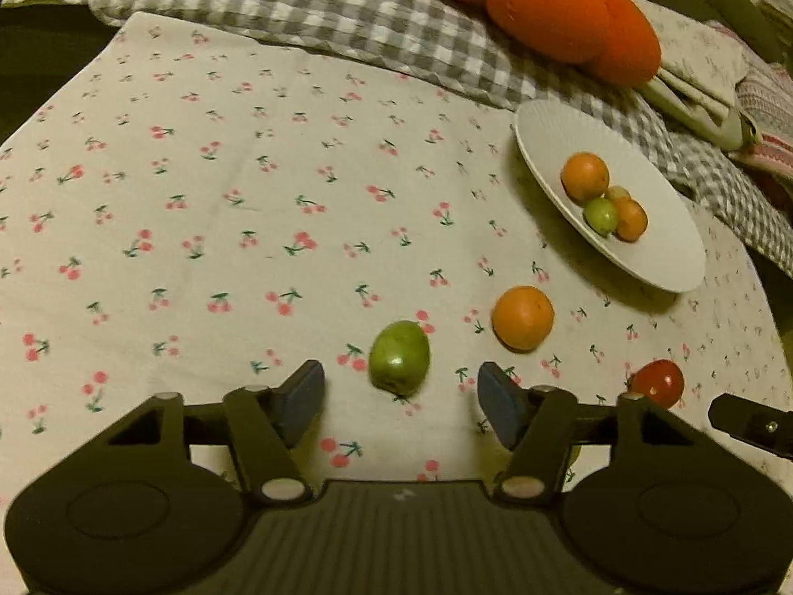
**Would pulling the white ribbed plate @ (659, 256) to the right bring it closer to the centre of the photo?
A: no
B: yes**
A

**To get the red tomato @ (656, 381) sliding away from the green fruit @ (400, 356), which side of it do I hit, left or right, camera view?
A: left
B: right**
A

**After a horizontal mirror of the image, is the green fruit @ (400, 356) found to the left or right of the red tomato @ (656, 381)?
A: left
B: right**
B

